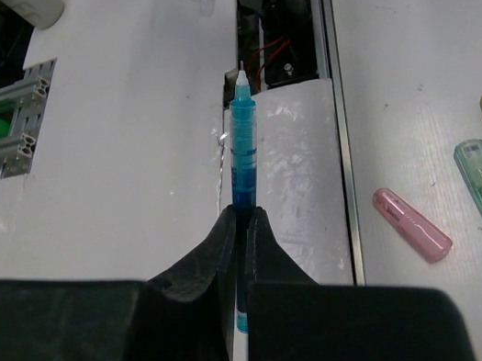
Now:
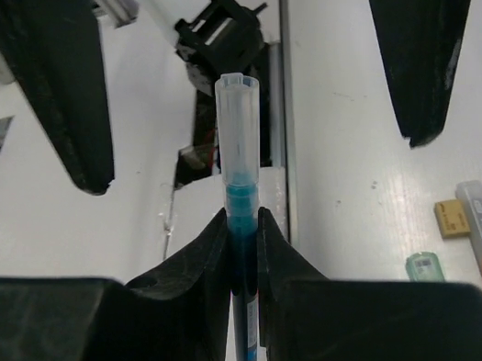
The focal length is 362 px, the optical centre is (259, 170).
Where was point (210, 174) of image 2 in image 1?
[259, 91]
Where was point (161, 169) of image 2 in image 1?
[208, 92]
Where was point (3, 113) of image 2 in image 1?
[45, 56]
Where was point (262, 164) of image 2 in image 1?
[308, 78]
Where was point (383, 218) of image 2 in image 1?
[430, 115]
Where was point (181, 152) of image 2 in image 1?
[227, 76]
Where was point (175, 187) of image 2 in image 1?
[225, 107]
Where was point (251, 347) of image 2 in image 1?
moved
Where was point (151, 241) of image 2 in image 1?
[207, 156]
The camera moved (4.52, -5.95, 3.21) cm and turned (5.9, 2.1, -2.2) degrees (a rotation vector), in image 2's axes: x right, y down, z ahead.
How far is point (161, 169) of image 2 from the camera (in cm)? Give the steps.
In image 1: (208, 92)
Lens distortion: small
With the camera's turn undone = (208, 92) rotated by (-5.9, -2.1, 2.2) degrees = (198, 128)
Parallax in y = 128 - 169 = -41 px
Pixels from centre = 128 - 170 = -42 px
Depth = (focal length × move down - pixels from centre × move ahead) / parallax = (362 × (-5.95) - (-42) × 3.21) / (-41) = (-2153.9 - (-134.82)) / (-41) = -2019.08 / (-41) = 49.2 cm
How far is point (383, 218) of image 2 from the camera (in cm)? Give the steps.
In image 1: (430, 115)
Lens distortion: small
With the camera's turn undone = (430, 115) rotated by (-5.9, -2.1, 2.2) degrees = (414, 159)
Parallax in y = 159 - 218 = -59 px
Pixels from centre = 159 - 170 = -11 px
Depth = (focal length × move down - pixels from centre × move ahead) / parallax = (362 × (-5.95) - (-11) × 3.21) / (-59) = (-2153.9 - (-35.31)) / (-59) = -2118.59 / (-59) = 35.9 cm
